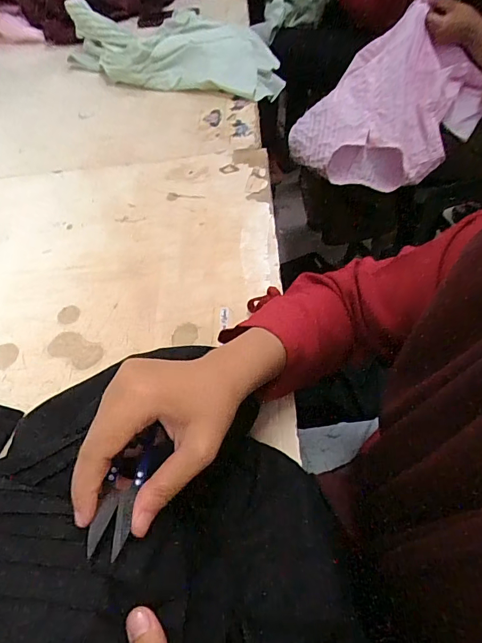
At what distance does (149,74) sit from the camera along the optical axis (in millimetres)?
892

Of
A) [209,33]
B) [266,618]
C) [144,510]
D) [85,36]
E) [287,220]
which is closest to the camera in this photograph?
[144,510]

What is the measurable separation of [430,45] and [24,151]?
31.19 inches

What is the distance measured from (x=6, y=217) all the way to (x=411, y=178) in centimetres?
78.5

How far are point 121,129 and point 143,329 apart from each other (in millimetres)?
514

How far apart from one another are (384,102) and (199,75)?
374mm

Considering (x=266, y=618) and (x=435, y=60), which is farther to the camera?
(x=435, y=60)

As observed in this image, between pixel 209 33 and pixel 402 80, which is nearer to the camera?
pixel 402 80

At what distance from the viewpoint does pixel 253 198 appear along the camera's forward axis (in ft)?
2.082

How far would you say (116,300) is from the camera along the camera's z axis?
541mm

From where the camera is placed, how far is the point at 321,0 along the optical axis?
1.141 metres

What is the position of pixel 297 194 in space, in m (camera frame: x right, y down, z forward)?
(0.217, -0.487, 1.617)

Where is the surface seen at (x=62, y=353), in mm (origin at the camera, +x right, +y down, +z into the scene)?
(-204, 38, 488)

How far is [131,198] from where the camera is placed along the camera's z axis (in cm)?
66.8

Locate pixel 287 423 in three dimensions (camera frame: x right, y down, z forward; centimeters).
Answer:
(4.5, 9.9, 40.6)

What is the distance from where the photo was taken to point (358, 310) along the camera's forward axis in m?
0.388

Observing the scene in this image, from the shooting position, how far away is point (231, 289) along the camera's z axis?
52.5 cm

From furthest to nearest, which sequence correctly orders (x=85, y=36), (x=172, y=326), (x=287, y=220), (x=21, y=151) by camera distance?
1. (x=287, y=220)
2. (x=85, y=36)
3. (x=21, y=151)
4. (x=172, y=326)

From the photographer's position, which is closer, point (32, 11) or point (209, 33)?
point (209, 33)

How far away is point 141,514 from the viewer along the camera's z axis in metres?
0.234

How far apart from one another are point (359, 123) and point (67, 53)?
2.321ft

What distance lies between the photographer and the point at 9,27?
1.173 meters

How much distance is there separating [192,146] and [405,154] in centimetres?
44.6
